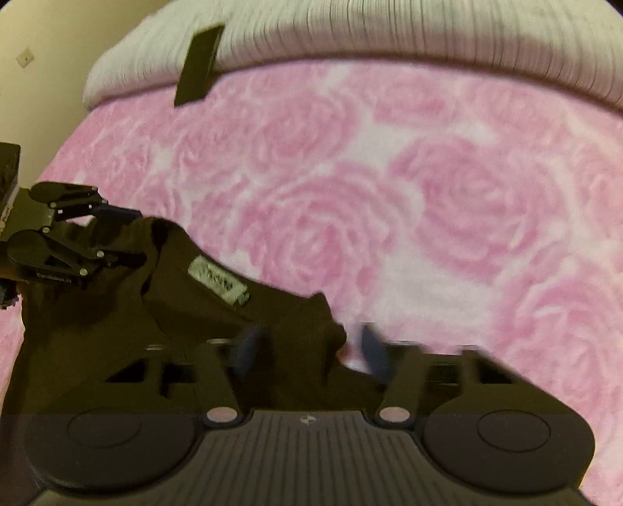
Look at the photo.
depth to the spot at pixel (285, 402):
12.6 cm
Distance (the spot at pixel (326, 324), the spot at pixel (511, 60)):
35.5 cm
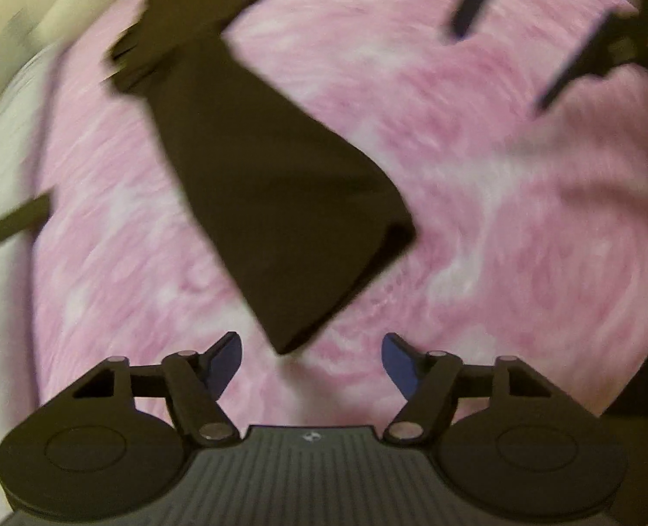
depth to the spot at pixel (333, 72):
23.8 cm
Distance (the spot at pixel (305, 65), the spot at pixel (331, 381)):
26.6 cm
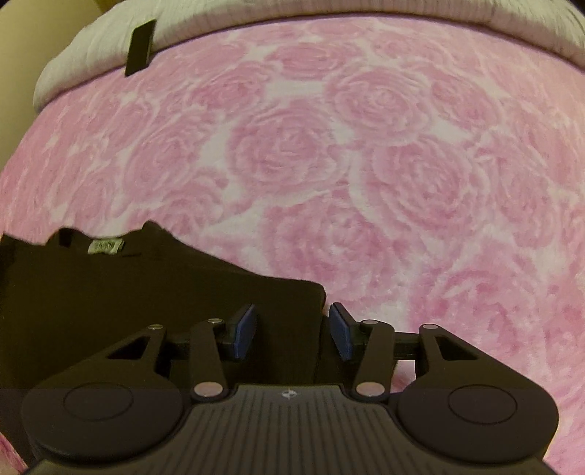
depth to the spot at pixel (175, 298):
17.1 cm
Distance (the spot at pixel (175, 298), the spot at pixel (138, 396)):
13.1 cm
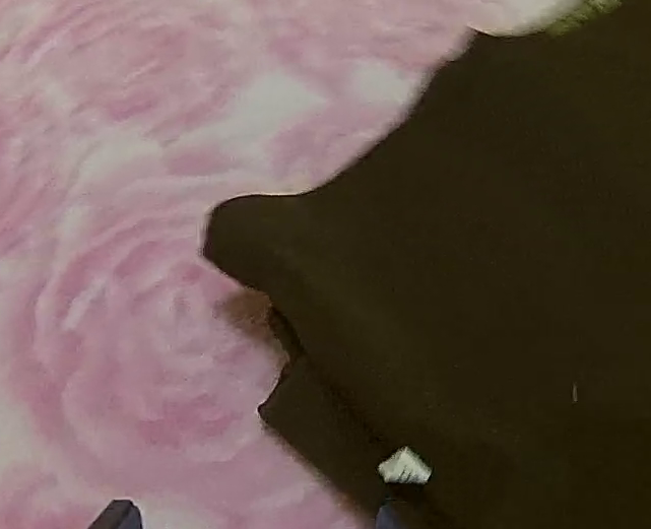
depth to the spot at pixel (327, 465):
22.7 cm
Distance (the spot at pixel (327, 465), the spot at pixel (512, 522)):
6.0 cm
